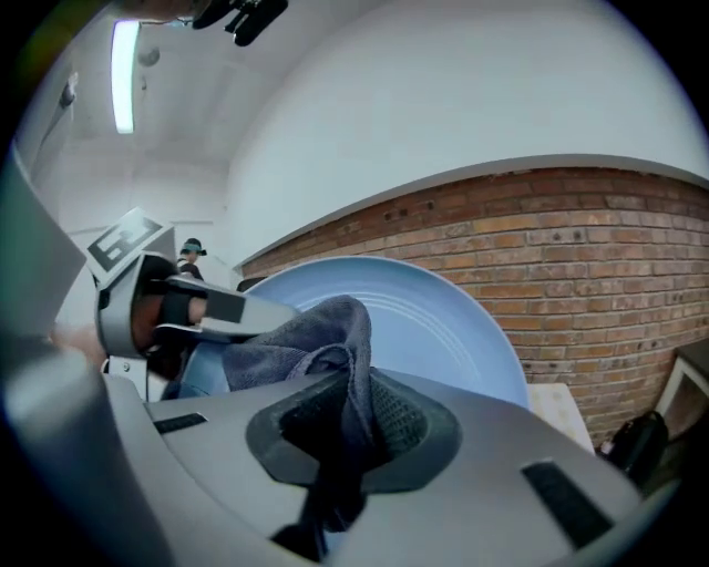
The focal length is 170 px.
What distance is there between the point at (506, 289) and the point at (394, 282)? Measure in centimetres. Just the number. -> 60.5
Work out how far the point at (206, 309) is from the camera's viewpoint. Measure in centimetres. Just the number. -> 8.6
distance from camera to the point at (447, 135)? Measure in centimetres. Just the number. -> 42.5
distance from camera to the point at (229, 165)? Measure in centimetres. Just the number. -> 213.9
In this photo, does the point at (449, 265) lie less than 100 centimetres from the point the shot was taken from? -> Yes
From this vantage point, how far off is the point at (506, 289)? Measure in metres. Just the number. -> 0.482
